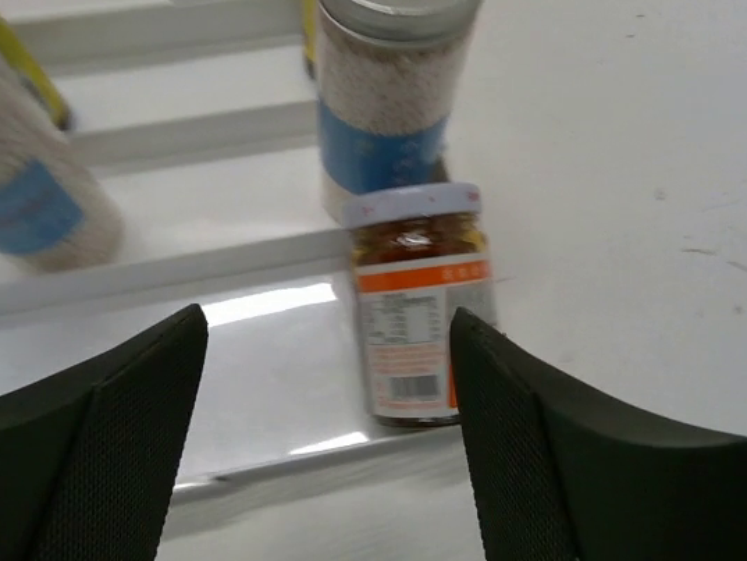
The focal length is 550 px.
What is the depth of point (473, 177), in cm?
32.1
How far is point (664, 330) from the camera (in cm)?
28.3
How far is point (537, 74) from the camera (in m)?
0.354
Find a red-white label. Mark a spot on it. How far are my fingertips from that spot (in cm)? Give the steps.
Where the fingertips would meet: pixel (329, 322), depth: about 14.9 cm
Red-white label: pixel (409, 298), depth: about 20.9 cm
Ahead = object depth - fingertip depth = 20.9 - 14.9 = 6.0 cm
Right of the fingertips: about 2.8 cm
Down from the fingertips: about -0.2 cm
Distance = sqrt(ahead^2 + right^2 + down^2) = sqrt(6.0^2 + 2.8^2 + (-0.2)^2) = 6.6 cm
